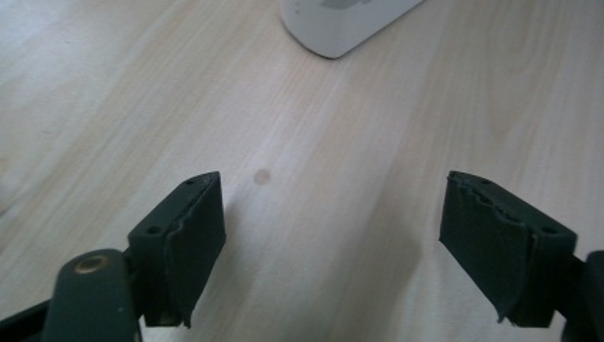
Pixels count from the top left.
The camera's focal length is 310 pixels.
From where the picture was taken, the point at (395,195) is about 11.7 centimetres away.
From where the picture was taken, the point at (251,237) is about 10.8 centimetres away.
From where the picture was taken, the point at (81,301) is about 4.8 centimetres away.
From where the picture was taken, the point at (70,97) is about 12.4 centimetres away.
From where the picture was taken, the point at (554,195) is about 12.2 centimetres away.
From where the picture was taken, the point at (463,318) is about 10.2 centimetres away.
